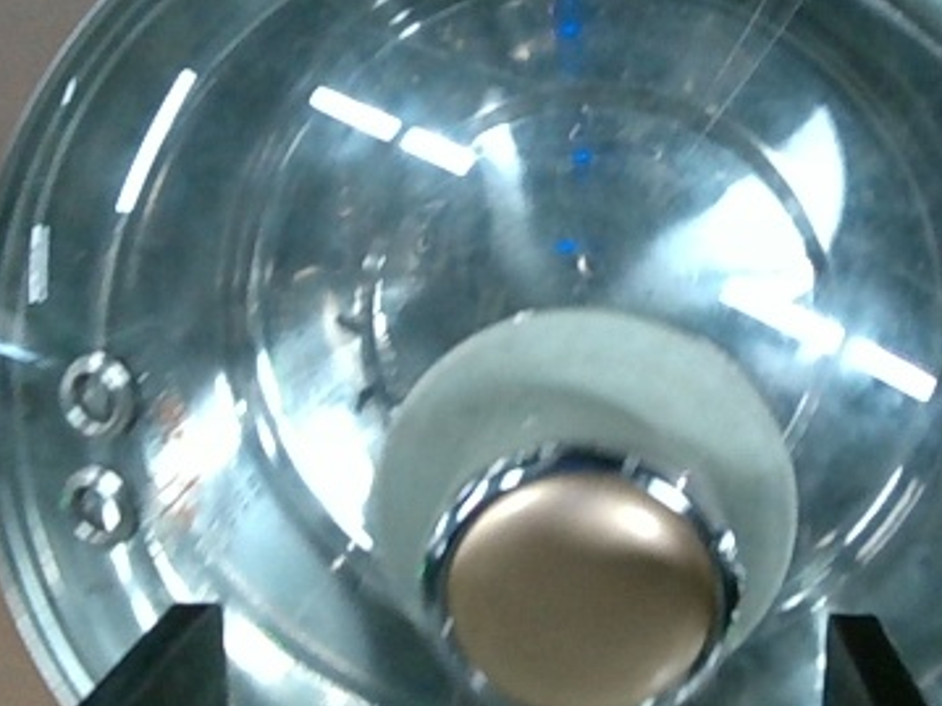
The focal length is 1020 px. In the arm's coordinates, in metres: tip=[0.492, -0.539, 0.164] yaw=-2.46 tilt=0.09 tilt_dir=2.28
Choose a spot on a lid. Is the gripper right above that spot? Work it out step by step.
Lid: at (452, 53)
Where the gripper would land: (557, 380)
Error right in the picture ~ -0.018 m
Error up in the picture ~ 0.101 m
Picture right, in the arm's axes = (cos(yaw), sin(yaw)) = (cos(-2.46), sin(-2.46)) = (-0.777, -0.630)
Picture up, in the arm's axes = (-sin(yaw), cos(yaw)) = (0.630, -0.777)
Move = error right * picture right + error up * picture up = -0.018 * (-0.777, -0.630) + 0.101 * (0.630, -0.777) = (0.078, -0.067) m
New position = tip + move = (0.492, -0.539) + (0.078, -0.067) = (0.570, -0.606) m
Length of the move = sqrt(0.078**2 + (-0.067)**2) = 0.103 m
Lined up (within 0.02 m)? 0.103 >= 0.02, so no
